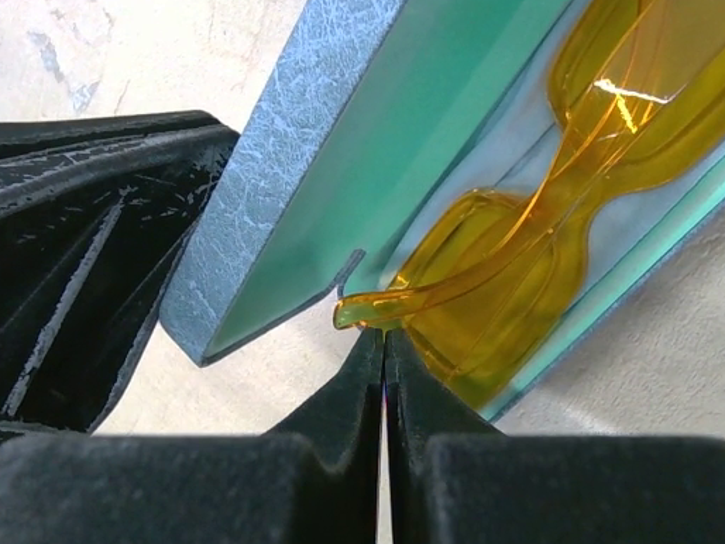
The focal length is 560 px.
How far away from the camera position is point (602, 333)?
0.500 ft

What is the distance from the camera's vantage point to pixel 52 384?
11.9 cm

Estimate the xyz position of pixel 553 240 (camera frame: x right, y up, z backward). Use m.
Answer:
(0.051, 0.009, -0.146)

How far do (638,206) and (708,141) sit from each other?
2.1 cm

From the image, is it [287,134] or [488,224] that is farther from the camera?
[488,224]

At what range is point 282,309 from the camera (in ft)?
0.52

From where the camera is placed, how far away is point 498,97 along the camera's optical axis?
0.15 m

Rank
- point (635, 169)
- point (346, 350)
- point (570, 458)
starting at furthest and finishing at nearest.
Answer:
point (346, 350) > point (635, 169) > point (570, 458)

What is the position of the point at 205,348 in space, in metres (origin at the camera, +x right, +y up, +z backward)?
(-0.035, -0.017, -0.125)

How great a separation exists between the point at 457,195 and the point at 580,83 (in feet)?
0.14

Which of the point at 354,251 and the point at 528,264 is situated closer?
the point at 528,264

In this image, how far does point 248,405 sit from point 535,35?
186 mm

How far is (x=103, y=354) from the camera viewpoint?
0.419ft

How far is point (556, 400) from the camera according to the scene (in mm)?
163

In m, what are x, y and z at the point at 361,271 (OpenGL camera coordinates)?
(0.000, 0.000, -0.181)

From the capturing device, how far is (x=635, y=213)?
138 millimetres

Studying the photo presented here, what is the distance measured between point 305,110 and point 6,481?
78 mm

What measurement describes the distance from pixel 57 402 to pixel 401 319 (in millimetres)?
89

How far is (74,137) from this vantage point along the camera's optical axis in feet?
0.39

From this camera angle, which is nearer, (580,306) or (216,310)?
(216,310)

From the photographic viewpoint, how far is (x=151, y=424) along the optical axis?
295 mm

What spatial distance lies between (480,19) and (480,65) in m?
0.02

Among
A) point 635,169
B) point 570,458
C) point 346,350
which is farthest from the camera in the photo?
point 346,350
